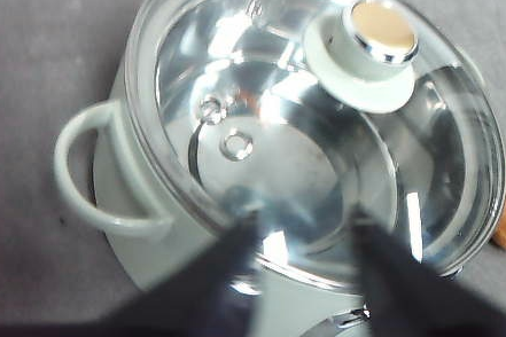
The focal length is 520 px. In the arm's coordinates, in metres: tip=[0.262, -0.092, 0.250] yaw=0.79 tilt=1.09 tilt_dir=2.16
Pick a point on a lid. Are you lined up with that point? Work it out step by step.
Lid: pixel (310, 110)
Where the gripper would land, going straight down: below the image
Offset right in the image ≈ 0.082 m
Offset up in the image ≈ 0.229 m
Image right, in the arm's axes = (cos(yaw), sin(yaw)) = (cos(0.79), sin(0.79)) = (0.704, 0.710)
Image up, in the arm's axes = (-sin(yaw), cos(yaw)) = (-0.710, 0.704)
Move = offset right · image right + offset up · image up = 0.082 · (0.704, 0.710) + 0.229 · (-0.710, 0.704) = (-0.105, 0.219) m
New position = tip + move = (0.262, -0.092) + (-0.105, 0.219) = (0.157, 0.127) m
Distance to move = √((-0.105)² + 0.219²) = 0.243 m
Lined up (within 0.02 m)? 0.243 ≥ 0.02, so no
